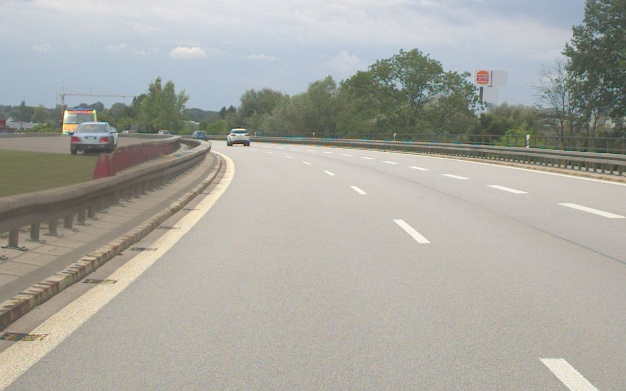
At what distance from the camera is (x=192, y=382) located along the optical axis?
10.5m

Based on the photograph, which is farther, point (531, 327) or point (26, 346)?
point (531, 327)

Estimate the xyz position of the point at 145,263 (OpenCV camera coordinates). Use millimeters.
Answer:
(-1847, 749, 19586)

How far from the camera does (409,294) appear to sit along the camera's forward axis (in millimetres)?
15789

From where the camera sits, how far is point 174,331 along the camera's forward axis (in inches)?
515

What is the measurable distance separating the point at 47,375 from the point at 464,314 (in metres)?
4.41

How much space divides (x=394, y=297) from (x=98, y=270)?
12.4ft

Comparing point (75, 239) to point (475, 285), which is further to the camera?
point (75, 239)

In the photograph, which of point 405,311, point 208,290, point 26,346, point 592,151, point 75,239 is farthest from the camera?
point 592,151

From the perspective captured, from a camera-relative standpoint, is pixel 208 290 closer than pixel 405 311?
No

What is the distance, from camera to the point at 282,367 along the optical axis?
11022mm

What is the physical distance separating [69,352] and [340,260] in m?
8.09

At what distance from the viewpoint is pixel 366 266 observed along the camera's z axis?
61.6 ft

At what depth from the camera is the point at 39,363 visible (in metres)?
11.3

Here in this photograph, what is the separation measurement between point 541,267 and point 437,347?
265 inches

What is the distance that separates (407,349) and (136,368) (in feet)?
6.40

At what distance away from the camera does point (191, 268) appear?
18.8 m

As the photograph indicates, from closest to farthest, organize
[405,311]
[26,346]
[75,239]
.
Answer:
[26,346] < [405,311] < [75,239]

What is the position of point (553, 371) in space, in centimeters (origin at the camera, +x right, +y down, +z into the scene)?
(147, 107, 1082)

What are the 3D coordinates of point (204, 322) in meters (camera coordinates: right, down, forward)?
(-0.82, 0.97, 13.55)

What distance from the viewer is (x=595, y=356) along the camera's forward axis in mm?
11495

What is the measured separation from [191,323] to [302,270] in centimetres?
510

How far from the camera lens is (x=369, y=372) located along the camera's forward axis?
10866 millimetres
